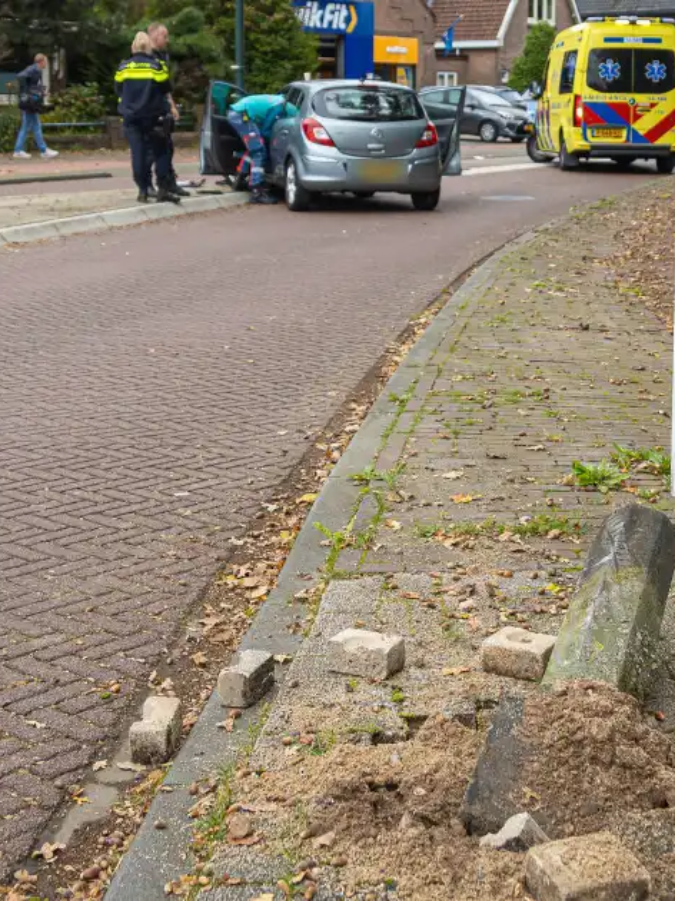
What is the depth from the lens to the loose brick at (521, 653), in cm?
414.1
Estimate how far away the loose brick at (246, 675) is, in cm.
412.1
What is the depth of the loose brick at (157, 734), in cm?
387.5
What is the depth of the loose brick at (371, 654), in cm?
419.5
